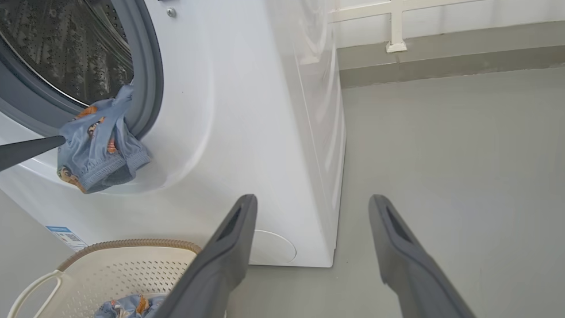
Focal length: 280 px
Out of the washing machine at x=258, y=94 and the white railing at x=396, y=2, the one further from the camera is the white railing.
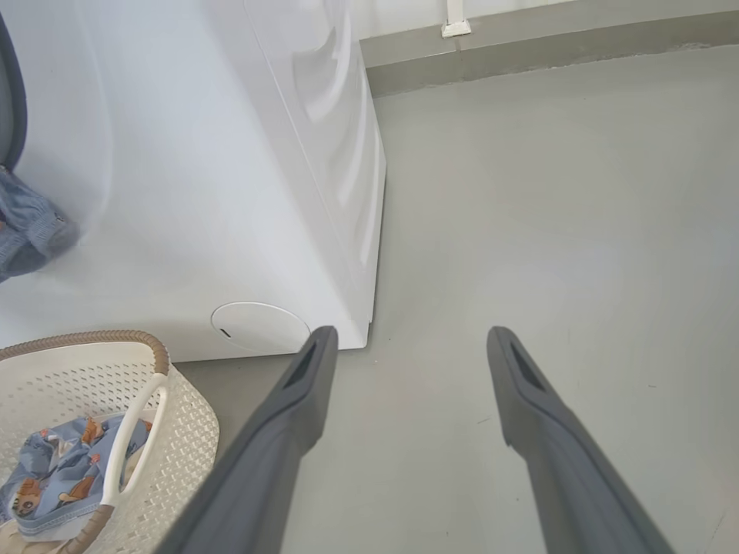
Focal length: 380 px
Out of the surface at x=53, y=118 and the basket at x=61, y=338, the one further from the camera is the basket at x=61, y=338.
